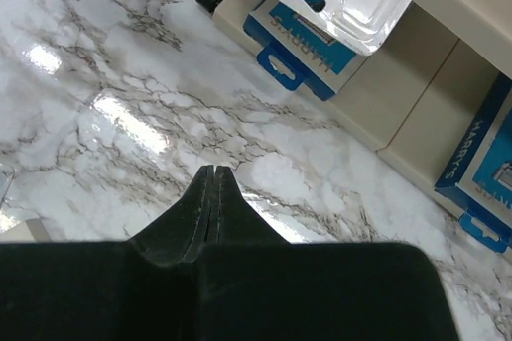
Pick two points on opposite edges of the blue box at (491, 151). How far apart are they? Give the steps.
Physical span ≈ 17.0 cm
Edge pixels: (491, 88), (491, 248)
Span in the image = 248 - 88 = 160 px
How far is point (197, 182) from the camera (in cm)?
12.6
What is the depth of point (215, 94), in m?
0.419
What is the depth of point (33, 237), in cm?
34.0
